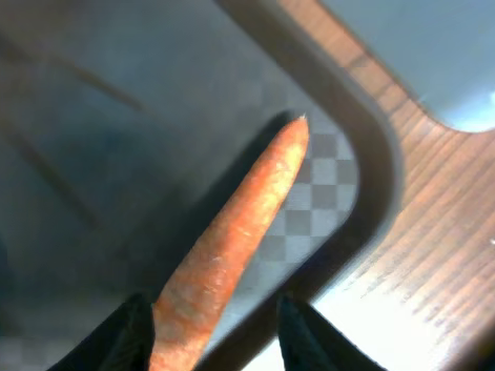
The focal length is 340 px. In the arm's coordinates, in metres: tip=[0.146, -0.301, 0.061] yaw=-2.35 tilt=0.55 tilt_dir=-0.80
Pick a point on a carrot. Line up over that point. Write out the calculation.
Carrot: at (199, 289)
Where the gripper would land: (207, 283)
Offset right in the image ≈ -0.004 m
Offset up in the image ≈ -0.002 m
Image right, in the arm's axes = (cos(yaw), sin(yaw)) = (cos(-2.35), sin(-2.35)) = (-0.703, -0.711)
Image up, in the arm's axes = (-sin(yaw), cos(yaw)) = (0.711, -0.703)
Move = offset right * image right + offset up * image up = -0.004 * (-0.703, -0.711) + (-0.002) * (0.711, -0.703) = (0.001, 0.004) m
Goal = tip + move = (0.146, -0.301) + (0.001, 0.004) = (0.147, -0.297) m
Length of the move = sqrt(0.001^2 + 0.004^2) = 0.004 m
Lined up before the move (within 0.02 m)? 0.004 < 0.02, so yes
